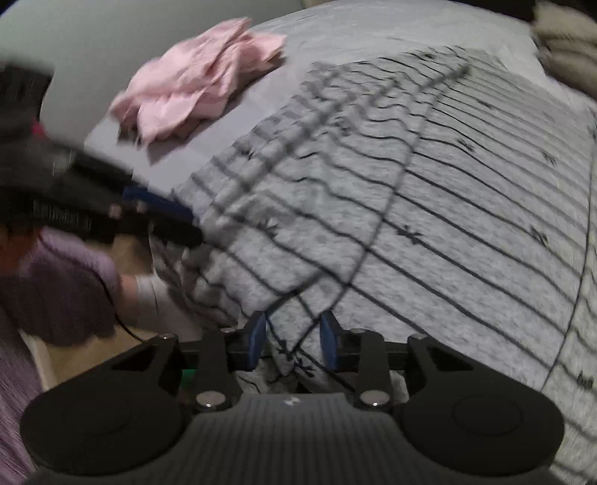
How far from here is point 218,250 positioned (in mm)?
194

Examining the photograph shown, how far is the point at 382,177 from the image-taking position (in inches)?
7.25

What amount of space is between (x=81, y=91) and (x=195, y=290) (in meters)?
1.44

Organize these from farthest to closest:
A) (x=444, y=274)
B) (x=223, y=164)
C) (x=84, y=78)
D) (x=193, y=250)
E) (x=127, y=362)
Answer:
(x=84, y=78) → (x=223, y=164) → (x=193, y=250) → (x=444, y=274) → (x=127, y=362)

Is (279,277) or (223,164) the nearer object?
(279,277)

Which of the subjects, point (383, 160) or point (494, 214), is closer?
point (494, 214)

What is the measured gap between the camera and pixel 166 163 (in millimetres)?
276

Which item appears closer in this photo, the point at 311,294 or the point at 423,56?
the point at 311,294

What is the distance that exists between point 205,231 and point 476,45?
517 mm

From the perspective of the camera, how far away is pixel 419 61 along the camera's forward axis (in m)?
0.28

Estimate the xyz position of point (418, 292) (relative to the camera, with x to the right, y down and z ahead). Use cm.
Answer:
(6.9, 2.4, 14.4)

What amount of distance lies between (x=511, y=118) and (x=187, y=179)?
0.33 meters

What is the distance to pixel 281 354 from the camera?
15.0 cm

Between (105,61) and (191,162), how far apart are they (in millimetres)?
1338

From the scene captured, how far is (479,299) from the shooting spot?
13.2 centimetres

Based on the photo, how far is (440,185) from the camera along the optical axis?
17.1cm

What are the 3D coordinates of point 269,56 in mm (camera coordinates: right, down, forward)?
(-36, -270, 320)

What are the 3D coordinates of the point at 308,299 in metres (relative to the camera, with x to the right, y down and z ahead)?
(0.008, 0.028, 0.159)

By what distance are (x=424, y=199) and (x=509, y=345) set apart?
0.11m

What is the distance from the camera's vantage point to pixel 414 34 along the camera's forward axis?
34.6cm

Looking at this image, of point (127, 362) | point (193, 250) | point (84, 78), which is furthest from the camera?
point (84, 78)

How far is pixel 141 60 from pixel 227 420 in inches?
63.70

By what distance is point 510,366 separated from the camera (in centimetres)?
11.0
